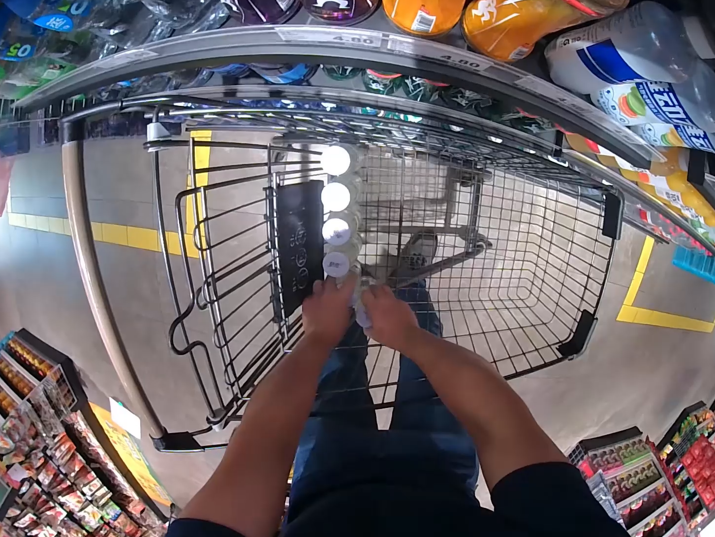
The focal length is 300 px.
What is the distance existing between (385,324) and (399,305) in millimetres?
50

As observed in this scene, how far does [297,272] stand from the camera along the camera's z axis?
1.718ft

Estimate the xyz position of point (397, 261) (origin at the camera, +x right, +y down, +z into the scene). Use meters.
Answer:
(0.167, -0.031, 1.248)

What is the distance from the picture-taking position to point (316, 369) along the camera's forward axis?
1.453ft

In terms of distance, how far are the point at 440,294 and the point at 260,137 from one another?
972mm

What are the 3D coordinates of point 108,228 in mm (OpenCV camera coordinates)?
(-1176, -199, 1067)

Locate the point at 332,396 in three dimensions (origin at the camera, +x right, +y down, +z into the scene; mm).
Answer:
(-59, 312, 695)

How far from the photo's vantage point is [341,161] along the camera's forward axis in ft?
1.587

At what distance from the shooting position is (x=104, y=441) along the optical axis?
1.987 m

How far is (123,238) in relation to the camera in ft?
3.752

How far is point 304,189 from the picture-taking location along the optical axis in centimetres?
53.1

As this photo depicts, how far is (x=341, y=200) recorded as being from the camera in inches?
20.04

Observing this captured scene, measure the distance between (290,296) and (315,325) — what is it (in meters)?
0.066

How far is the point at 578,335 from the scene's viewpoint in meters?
0.457

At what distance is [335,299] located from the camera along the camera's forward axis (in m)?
0.532

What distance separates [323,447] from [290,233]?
36.9cm
